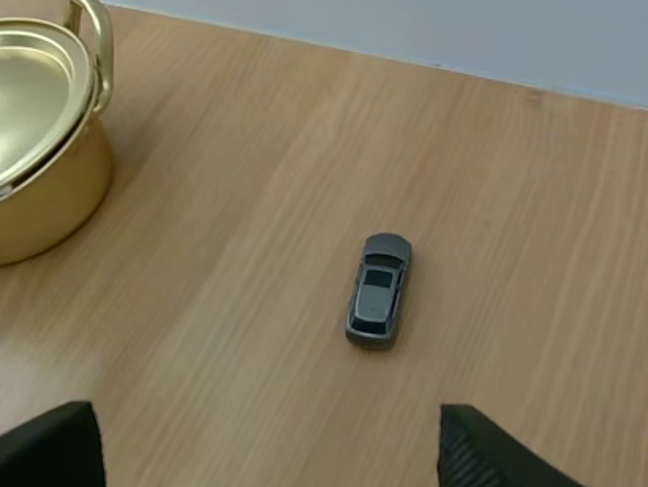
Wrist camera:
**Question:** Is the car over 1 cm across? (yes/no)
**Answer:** yes

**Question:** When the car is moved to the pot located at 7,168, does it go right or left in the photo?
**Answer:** left

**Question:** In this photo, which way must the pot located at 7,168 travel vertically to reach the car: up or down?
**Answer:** down

